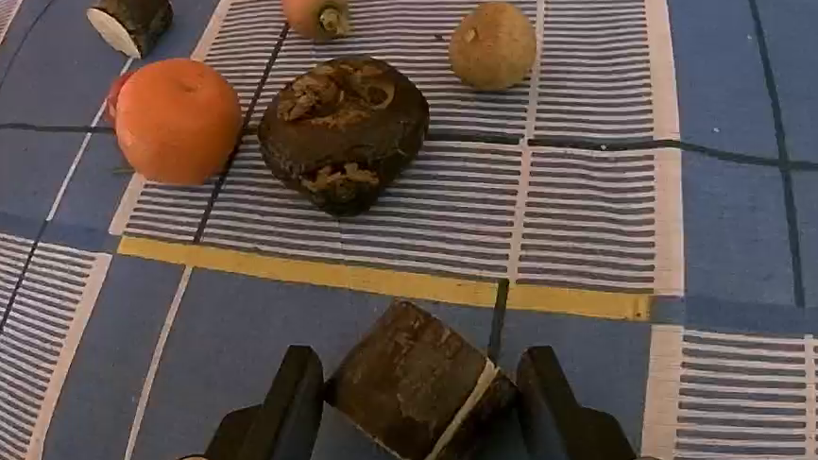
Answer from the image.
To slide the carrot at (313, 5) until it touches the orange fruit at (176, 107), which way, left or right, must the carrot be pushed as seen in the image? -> left
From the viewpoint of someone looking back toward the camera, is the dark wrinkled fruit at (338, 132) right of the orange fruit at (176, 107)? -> no
